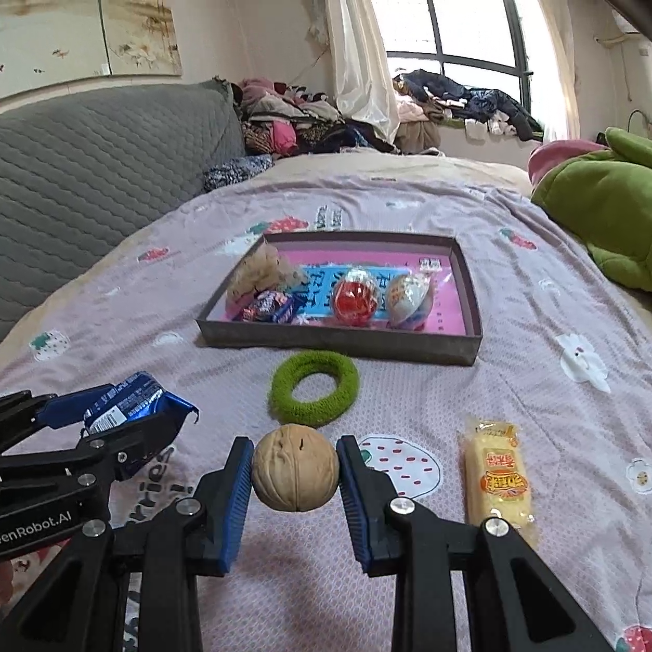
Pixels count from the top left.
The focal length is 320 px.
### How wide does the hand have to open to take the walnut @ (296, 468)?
Approx. 3.0cm

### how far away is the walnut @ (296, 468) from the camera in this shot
Approx. 10.1cm

